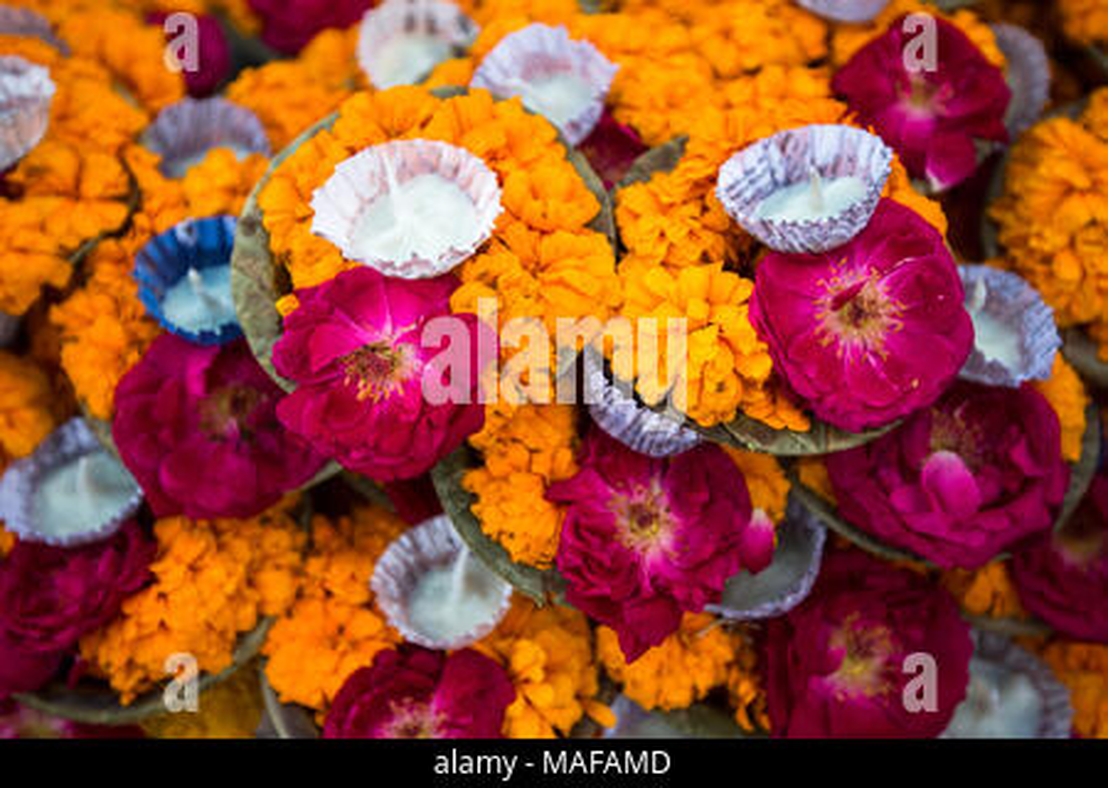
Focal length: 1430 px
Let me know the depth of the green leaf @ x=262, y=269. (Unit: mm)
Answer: About 377 millimeters
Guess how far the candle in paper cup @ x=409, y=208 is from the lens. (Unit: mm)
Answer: About 368 millimeters
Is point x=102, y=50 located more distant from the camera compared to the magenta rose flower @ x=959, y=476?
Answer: Yes
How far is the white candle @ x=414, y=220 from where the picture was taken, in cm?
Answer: About 36.5 centimeters
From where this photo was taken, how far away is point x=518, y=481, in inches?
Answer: About 14.6 inches
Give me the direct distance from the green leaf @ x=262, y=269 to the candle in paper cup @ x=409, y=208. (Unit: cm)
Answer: About 4.3 centimeters
